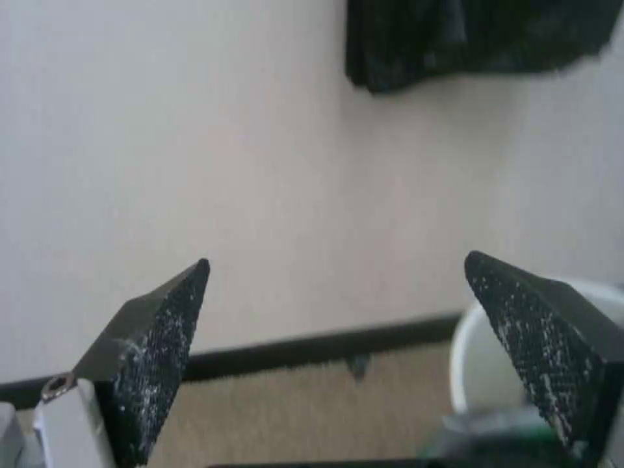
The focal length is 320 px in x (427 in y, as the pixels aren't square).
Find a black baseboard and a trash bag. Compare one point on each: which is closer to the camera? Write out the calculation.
Black baseboard: at (327, 348), depth ≈ 62.1 cm
Trash bag: at (403, 43), depth ≈ 37.9 cm
Depths: 37.9 < 62.1
Answer: trash bag
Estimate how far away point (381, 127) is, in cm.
47.8
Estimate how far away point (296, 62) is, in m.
0.432
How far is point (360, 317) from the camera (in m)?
0.609
